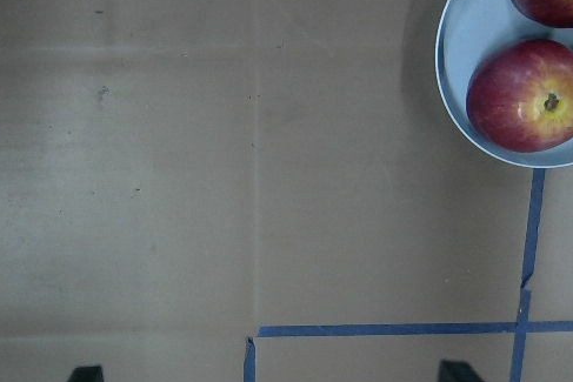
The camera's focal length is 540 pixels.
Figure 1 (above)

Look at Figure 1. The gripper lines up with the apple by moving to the right.
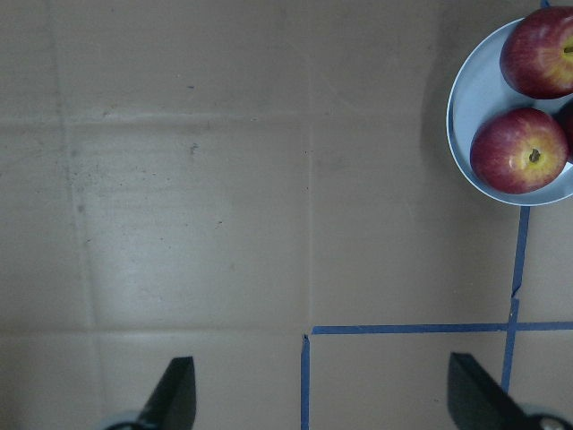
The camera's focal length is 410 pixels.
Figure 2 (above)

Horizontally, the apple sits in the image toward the right.
